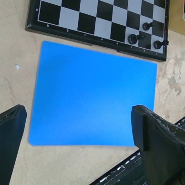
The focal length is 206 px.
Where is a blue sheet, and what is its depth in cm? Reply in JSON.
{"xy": [94, 94], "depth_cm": 35.1}
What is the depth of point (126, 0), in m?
0.381
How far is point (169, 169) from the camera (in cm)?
8.7
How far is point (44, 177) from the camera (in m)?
0.312
